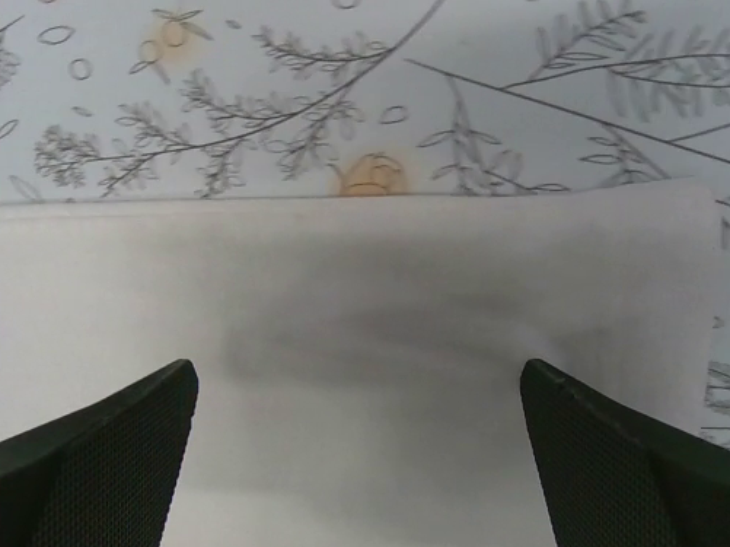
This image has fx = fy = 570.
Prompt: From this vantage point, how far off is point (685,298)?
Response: 13.9 cm

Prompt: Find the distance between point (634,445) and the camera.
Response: 8.7 cm

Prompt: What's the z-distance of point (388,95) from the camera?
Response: 14.4 cm

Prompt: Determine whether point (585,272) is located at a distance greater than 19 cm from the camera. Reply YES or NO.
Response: NO

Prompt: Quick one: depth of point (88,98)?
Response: 16.3 cm

